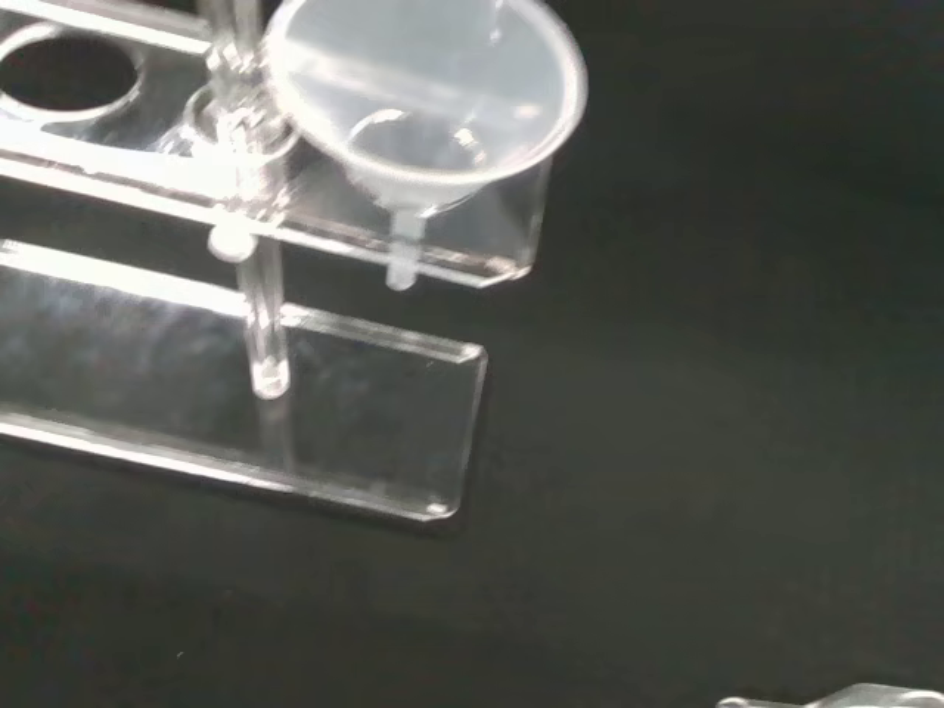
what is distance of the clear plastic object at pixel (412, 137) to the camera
The clear plastic object at pixel (412, 137) lies at roughly 29.4 cm from the camera.
